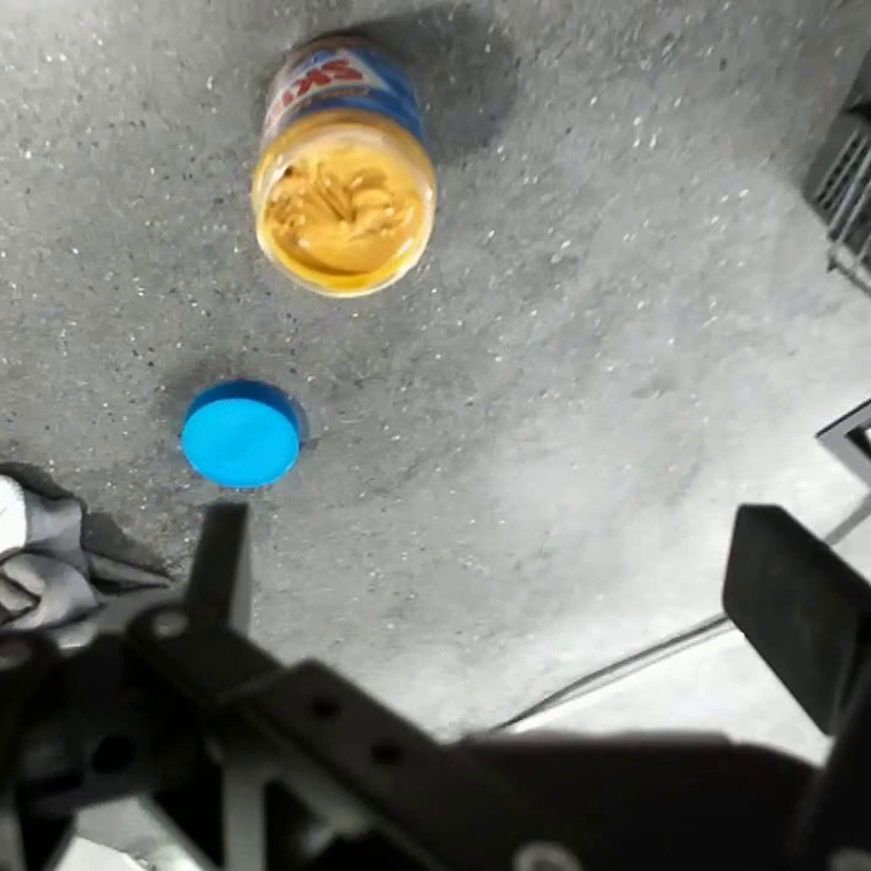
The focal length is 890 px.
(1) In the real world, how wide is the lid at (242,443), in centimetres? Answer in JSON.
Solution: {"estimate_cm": 7.6}
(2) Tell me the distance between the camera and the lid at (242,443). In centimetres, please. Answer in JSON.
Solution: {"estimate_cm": 54.7}
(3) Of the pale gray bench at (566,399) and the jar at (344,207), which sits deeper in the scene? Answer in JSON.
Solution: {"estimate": "pale gray bench"}
